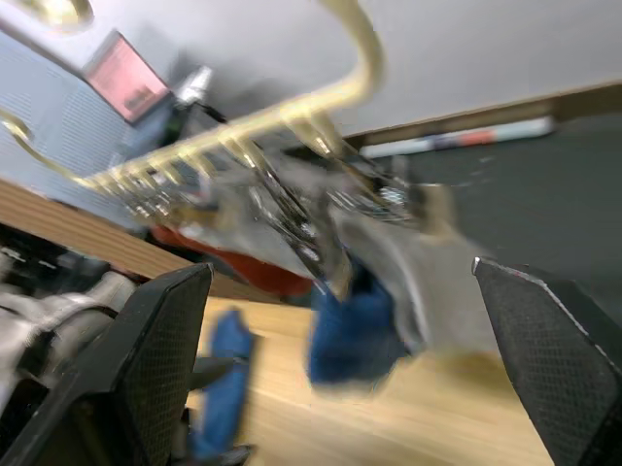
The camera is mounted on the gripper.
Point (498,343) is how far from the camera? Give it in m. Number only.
0.091
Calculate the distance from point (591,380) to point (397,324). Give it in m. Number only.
0.138
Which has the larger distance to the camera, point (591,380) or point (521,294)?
point (521,294)
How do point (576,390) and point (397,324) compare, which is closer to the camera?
point (576,390)
